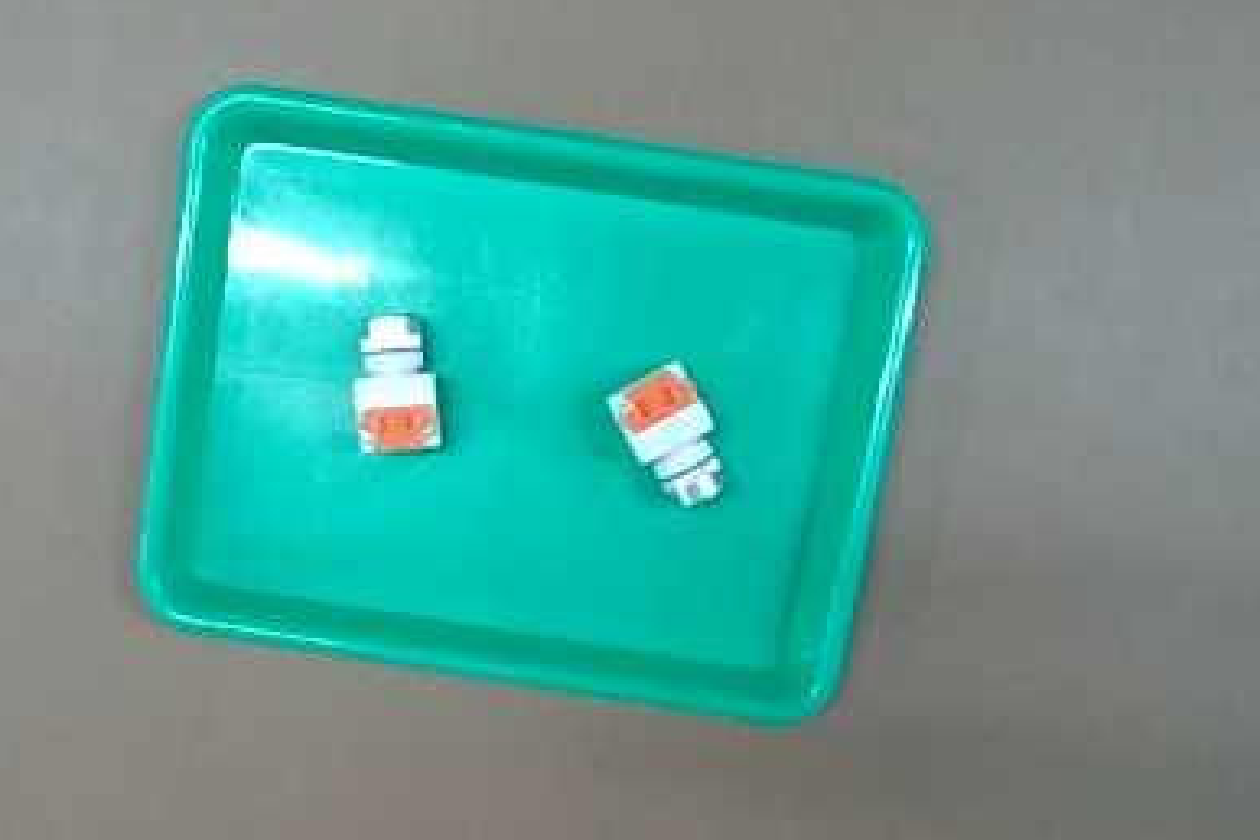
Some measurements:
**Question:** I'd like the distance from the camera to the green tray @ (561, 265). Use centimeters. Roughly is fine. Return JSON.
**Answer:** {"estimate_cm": 59}

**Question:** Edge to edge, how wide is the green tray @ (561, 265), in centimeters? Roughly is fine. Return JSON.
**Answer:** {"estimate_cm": 33}

